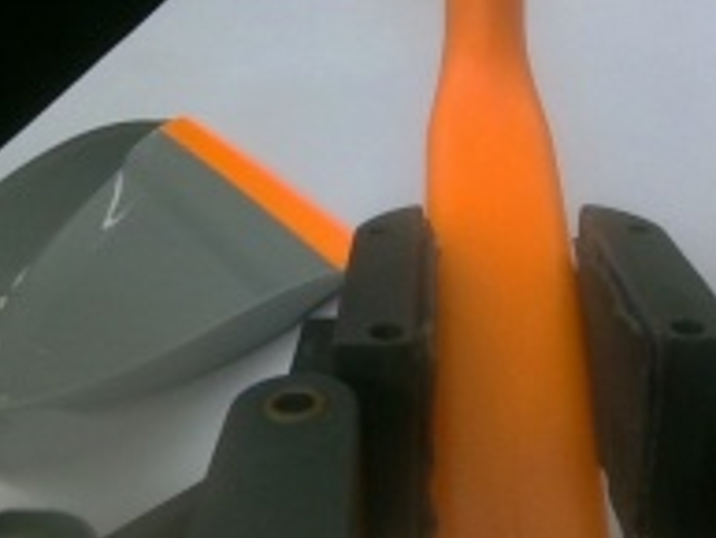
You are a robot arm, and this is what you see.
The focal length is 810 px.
Relative to the camera, point (539,20) sits at a depth of 0.358m.
Point (554,113) has a depth from the camera of 0.311m.
Point (421,113) and point (617,228) differ in depth, and the closer of them is point (617,228).
Between point (317,79) and point (469,328), the one closer to the camera is point (469,328).
From the viewpoint of this photo, point (643,409) is 0.075m away.
Straight-line distance, point (643,409) to point (469,328): 0.022m.
